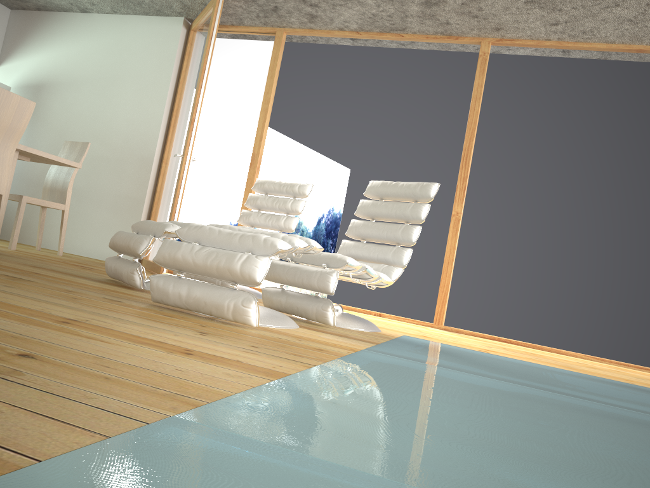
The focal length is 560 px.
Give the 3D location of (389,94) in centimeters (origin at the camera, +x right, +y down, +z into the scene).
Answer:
(56, -115, 491)

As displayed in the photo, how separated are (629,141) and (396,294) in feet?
7.06

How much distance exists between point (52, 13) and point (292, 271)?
4.66 metres

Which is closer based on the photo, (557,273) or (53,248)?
(557,273)

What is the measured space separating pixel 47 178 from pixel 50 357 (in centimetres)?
429

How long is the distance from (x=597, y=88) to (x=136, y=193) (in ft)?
13.5

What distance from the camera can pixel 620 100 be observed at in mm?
4365

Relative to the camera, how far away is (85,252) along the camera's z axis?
5440 mm

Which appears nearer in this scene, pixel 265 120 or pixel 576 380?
pixel 576 380

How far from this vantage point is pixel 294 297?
122 inches

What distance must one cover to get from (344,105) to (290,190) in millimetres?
1004

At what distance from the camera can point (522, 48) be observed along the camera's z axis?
4634 millimetres

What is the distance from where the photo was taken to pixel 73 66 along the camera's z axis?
5.78m

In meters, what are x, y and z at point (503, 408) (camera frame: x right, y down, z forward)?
(0.51, 0.51, 1.59)

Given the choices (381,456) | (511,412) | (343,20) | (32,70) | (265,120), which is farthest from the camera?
(32,70)

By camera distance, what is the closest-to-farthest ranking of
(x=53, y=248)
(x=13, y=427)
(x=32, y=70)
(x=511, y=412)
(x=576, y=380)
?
1. (x=13, y=427)
2. (x=511, y=412)
3. (x=576, y=380)
4. (x=53, y=248)
5. (x=32, y=70)

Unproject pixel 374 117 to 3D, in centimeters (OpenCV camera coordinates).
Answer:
(44, -96, 492)

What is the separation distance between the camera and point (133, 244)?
120 inches

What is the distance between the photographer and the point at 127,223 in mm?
5342

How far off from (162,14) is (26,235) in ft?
8.51

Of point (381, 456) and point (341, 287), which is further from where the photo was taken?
point (341, 287)

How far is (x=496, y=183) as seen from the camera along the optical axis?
4554mm

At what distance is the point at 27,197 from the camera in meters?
4.50
